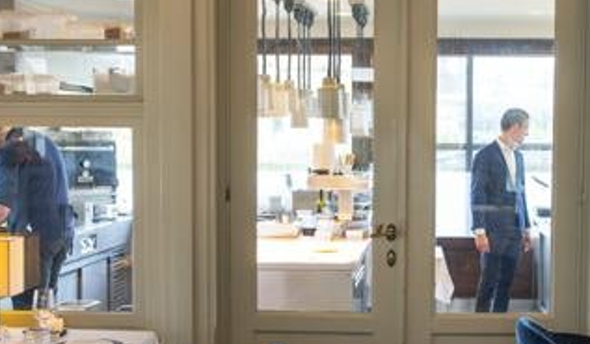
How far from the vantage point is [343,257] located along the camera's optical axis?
521cm

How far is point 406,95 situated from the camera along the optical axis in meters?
5.11

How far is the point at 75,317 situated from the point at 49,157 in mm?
734

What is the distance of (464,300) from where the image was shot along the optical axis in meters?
5.13

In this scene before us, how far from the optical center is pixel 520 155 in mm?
5096

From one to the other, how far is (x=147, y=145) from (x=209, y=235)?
0.48m

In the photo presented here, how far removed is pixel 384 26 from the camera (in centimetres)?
512

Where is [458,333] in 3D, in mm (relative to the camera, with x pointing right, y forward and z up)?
(760, 5111, -752)

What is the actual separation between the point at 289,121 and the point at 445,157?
74cm

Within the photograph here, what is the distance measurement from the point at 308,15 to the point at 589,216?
5.23 feet

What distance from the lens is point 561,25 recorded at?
16.5 feet

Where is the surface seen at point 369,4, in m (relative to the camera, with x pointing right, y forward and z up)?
(0.34, 5.16, 0.77)

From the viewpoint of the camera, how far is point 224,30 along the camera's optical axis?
17.1 ft

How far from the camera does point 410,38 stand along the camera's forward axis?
5108 mm

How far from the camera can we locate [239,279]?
524cm

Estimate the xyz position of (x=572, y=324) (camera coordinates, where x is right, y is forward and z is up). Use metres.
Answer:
(1.28, 5.05, -0.70)

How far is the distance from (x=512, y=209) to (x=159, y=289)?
1.65 meters

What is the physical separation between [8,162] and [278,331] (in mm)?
1444
